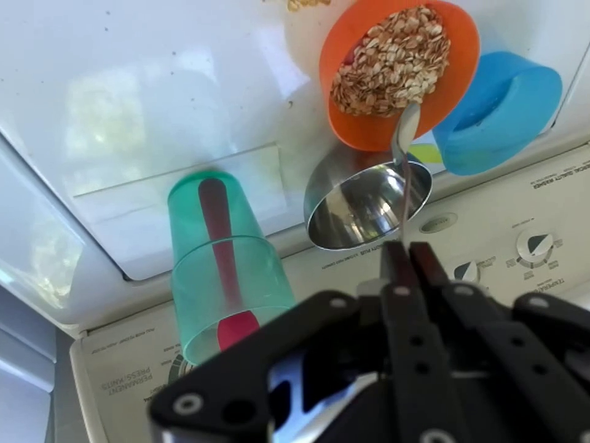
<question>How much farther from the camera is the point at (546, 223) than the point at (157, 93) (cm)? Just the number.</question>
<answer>19.6</answer>
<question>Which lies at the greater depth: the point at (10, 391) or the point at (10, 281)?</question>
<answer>point at (10, 391)</answer>
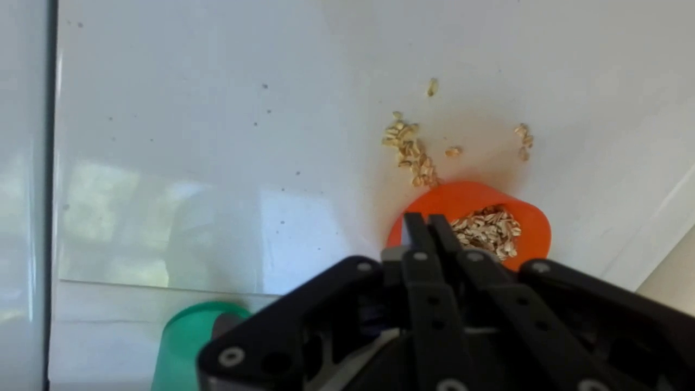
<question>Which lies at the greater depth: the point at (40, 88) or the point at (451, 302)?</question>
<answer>point at (40, 88)</answer>
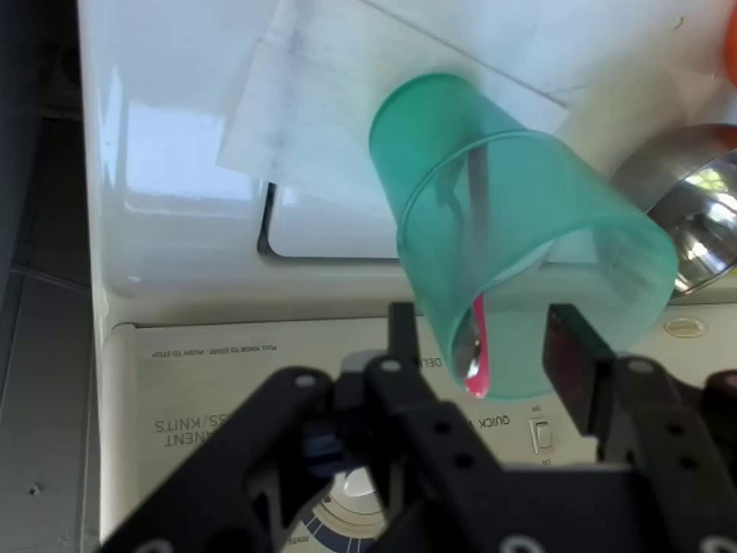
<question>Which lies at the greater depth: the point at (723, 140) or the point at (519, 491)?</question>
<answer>point at (723, 140)</answer>
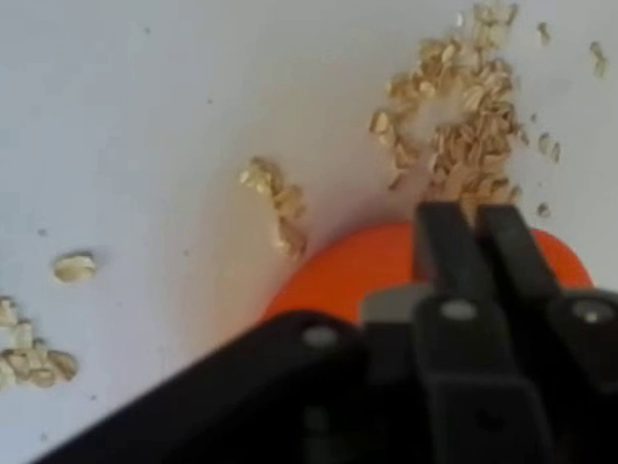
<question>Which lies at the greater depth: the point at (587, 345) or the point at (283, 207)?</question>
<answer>point at (283, 207)</answer>
